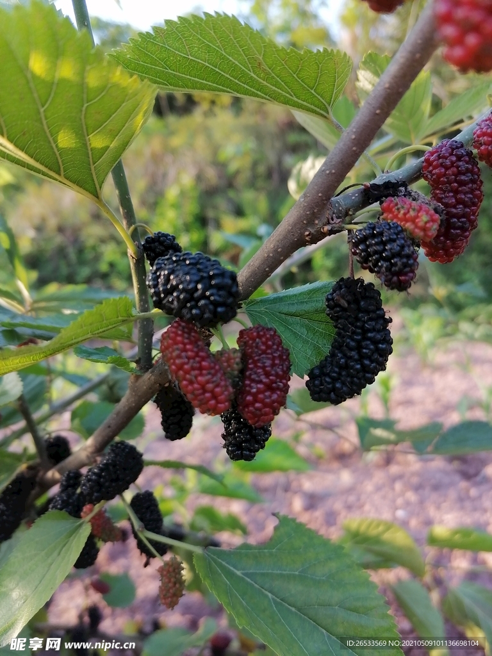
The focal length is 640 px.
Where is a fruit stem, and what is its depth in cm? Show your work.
Pixel: (404, 153)
Endpoints: (385, 165), (430, 145)
Size in pixels = √((430 - 385)² + (165 - 145)²) = 49 px
Actual size ≈ 1.3 cm
Depth = focal length · actual size / size in pixels = 640 · 1.3 / 49 = 17.0 cm
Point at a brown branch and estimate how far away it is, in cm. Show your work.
Pixel: (111, 424)
Endpoints: (37, 496), (166, 366)
Size in pixels = √((166 - 37)² + (496 - 366)²) = 183 px
Actual size ≈ 5.3 cm
Depth = focal length · actual size / size in pixels = 640 · 5.3 / 183 = 18.5 cm
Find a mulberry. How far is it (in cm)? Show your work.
Pixel: (352, 343)
Endpoints: (336, 404), (367, 283)
Size in pixels = √((367 - 336)² + (404 - 283)²) = 125 px
Actual size ≈ 3.0 cm
Depth = focal length · actual size / size in pixels = 640 · 3.0 / 125 = 15.4 cm
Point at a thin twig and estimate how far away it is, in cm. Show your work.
Pixel: (33, 432)
Endpoints: (20, 396), (49, 468)
Size in pixels = √((49 - 20)² + (468 - 396)²) = 78 px
Actual size ≈ 2.7 cm
Depth = focal length · actual size / size in pixels = 640 · 2.7 / 78 = 22.2 cm
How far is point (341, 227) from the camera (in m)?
0.15
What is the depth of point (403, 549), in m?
0.28
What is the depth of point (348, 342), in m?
0.15
